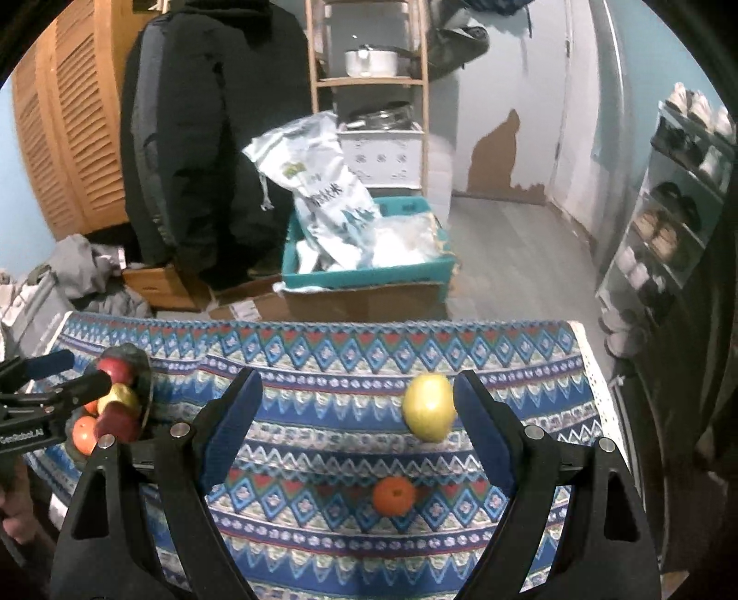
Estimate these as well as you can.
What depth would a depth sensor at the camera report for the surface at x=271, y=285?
84.0 centimeters
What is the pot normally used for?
It is normally used for cooking food.
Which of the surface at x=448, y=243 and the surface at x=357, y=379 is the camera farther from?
the surface at x=448, y=243
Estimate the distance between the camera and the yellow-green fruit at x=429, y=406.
28.0 centimeters
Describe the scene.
A table covered with a blue patterned cloth holds a yellow fruit, a small orange fruit and a dark bowl of mixed fruit, with black robot grippers reaching over it. Behind it are hanging dark jackets, a teal bin with plastic bags, and a wooden rack with a pot. A rack of shoes stands on the right.
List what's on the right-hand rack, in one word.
Shoes
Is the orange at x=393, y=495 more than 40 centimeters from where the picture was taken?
no
